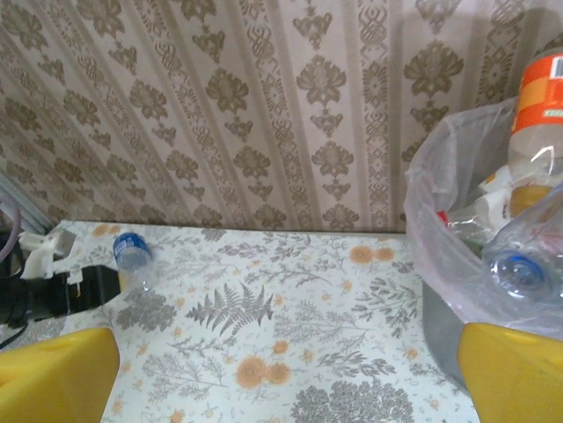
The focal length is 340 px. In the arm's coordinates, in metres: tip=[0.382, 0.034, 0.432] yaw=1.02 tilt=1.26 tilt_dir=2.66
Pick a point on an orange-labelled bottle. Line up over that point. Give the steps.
Orange-labelled bottle: pixel (541, 106)
Where the gripper would land: below the image
Error right in the image ≈ 0.213 m
Error up in the image ≈ 0.235 m
Image right, in the arm's axes = (cos(yaw), sin(yaw)) = (cos(1.02), sin(1.02)) = (0.523, 0.852)
Image up, in the arm's axes = (-sin(yaw), cos(yaw)) = (-0.852, 0.523)
Move = error right * image right + error up * image up = 0.213 * (0.523, 0.852) + 0.235 * (-0.852, 0.523) = (-0.089, 0.304) m
Goal = tip + move = (0.382, 0.034) + (-0.089, 0.304) = (0.293, 0.338) m
Distance to move = sqrt((-0.089)^2 + 0.304^2) = 0.317 m
Lined up to begin with (within 0.02 m)? 0.317 >= 0.02, so no
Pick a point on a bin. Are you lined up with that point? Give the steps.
Bin: pixel (440, 330)
Where the gripper would land: below the image
Error right in the image ≈ 0.117 m
Error up in the image ≈ 0.147 m
Image right, in the arm's axes = (cos(yaw), sin(yaw)) = (cos(1.02), sin(1.02)) = (0.523, 0.852)
Image up, in the arm's axes = (-sin(yaw), cos(yaw)) = (-0.852, 0.523)
Move = error right * image right + error up * image up = 0.117 * (0.523, 0.852) + 0.147 * (-0.852, 0.523) = (-0.064, 0.177) m
Goal = tip + move = (0.382, 0.034) + (-0.064, 0.177) = (0.318, 0.211) m
Distance to move = sqrt((-0.064)^2 + 0.177^2) = 0.188 m
Lined up (within 0.02 m)? 0.188 >= 0.02, so no
